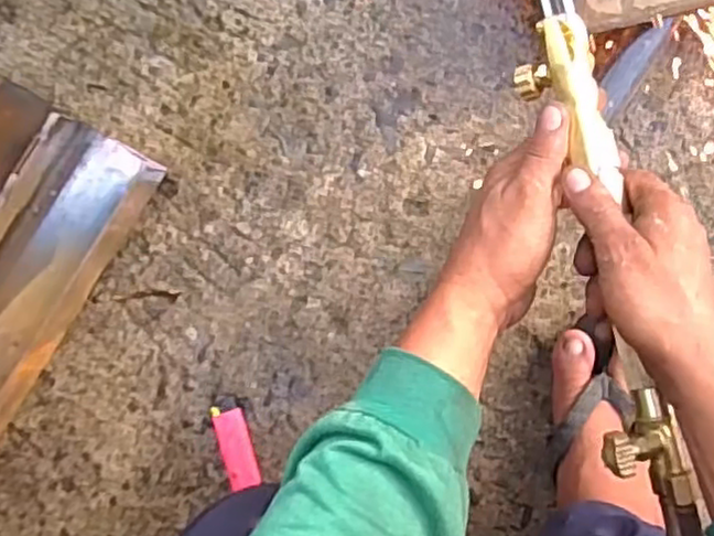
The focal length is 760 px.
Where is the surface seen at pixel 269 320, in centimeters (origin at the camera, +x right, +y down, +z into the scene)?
(-6.3, 4.0, 65.1)

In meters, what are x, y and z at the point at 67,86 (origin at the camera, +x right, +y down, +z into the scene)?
(-0.227, -0.152, 0.691)

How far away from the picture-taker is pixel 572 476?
21.81 inches

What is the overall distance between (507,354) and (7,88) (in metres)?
0.456

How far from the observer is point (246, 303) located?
2.149 ft

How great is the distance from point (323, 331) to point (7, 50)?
0.351 meters

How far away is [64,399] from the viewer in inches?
27.07

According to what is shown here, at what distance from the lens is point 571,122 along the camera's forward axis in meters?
0.425

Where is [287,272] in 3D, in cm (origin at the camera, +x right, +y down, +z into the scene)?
(-5.0, 0.2, 64.7)

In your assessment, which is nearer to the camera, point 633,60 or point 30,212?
point 633,60

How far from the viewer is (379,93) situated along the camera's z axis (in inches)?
24.97

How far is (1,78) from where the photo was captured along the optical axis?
0.688 meters

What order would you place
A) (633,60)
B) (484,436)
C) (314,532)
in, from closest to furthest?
(314,532) → (633,60) → (484,436)

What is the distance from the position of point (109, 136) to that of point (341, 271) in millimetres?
219

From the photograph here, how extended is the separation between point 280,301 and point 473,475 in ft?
0.686

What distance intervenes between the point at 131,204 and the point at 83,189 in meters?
0.053

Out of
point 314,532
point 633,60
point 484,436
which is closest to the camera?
point 314,532

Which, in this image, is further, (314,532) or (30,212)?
(30,212)

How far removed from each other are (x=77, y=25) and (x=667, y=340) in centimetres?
55.2

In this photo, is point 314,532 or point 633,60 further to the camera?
point 633,60

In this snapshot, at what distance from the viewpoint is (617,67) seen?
0.563m

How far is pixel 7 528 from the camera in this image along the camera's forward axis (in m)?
0.698

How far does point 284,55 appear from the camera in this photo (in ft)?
2.139
